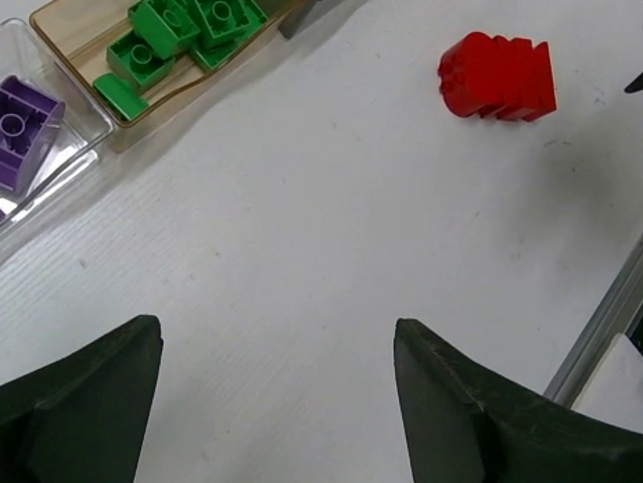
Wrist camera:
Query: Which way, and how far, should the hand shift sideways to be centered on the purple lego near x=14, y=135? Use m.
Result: That's 0.16 meters to the left.
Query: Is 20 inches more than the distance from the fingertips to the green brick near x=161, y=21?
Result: yes
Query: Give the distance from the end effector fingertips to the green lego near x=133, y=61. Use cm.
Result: Distance is 28 centimeters.
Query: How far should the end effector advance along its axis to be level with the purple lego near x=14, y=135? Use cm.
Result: 17 centimeters along the approach axis.
